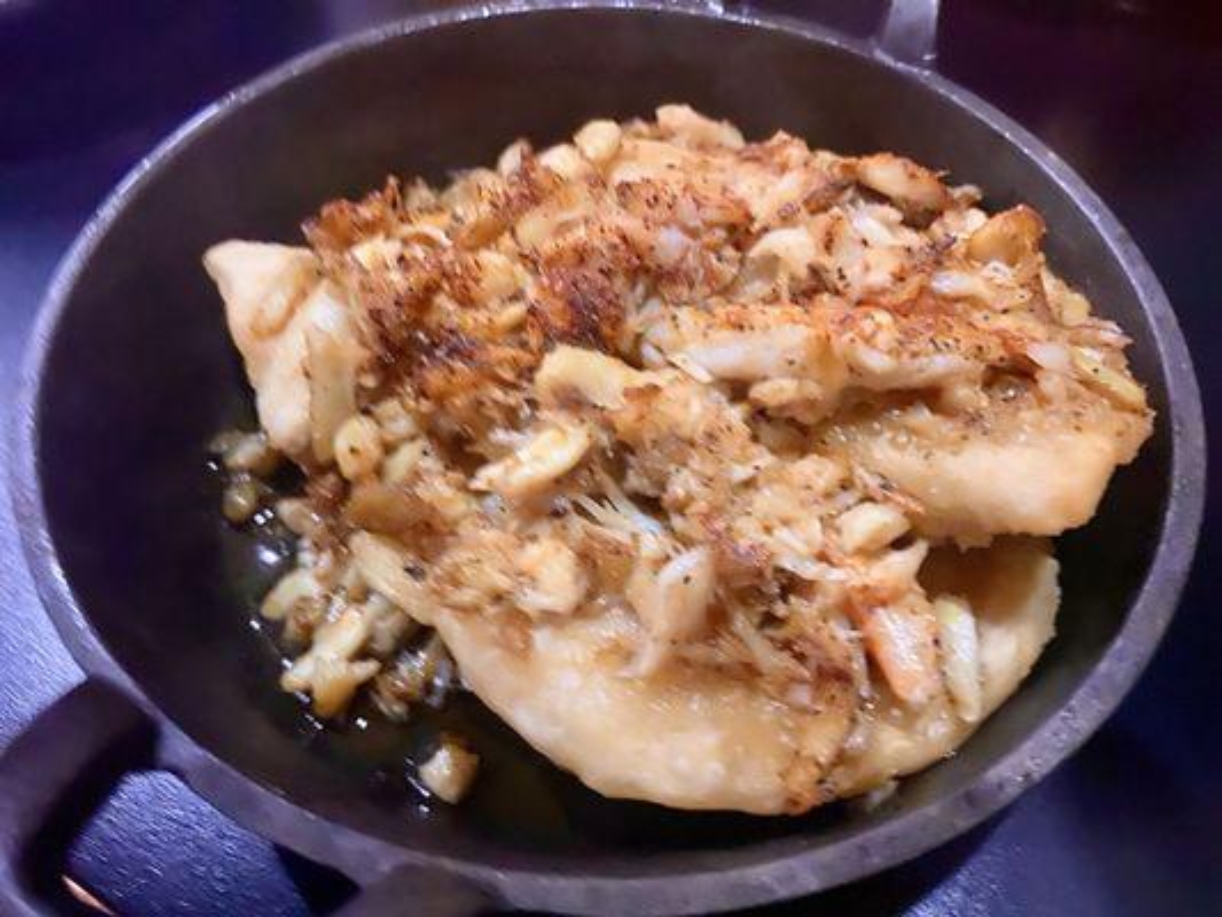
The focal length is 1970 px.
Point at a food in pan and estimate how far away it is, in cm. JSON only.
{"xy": [679, 457], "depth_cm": 28.1}
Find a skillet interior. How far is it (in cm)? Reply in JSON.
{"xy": [193, 386], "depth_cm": 33.8}
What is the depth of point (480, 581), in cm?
28.4
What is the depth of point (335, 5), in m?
0.43
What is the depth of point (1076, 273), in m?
0.33
